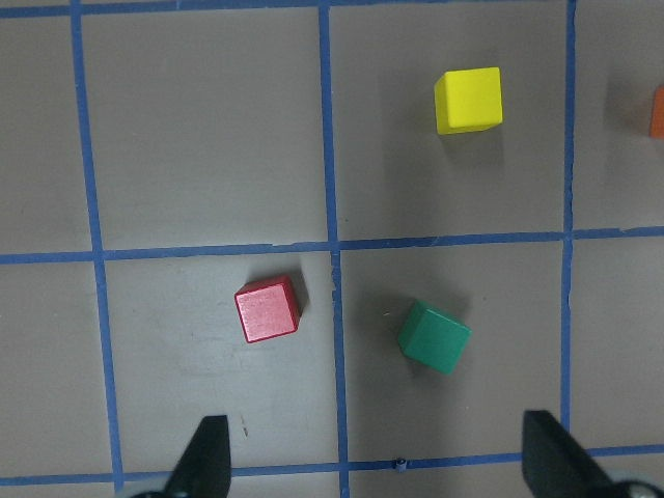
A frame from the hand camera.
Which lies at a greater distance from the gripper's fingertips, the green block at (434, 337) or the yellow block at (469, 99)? the yellow block
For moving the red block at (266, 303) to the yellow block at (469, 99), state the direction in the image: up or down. up
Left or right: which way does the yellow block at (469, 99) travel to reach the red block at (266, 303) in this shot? left
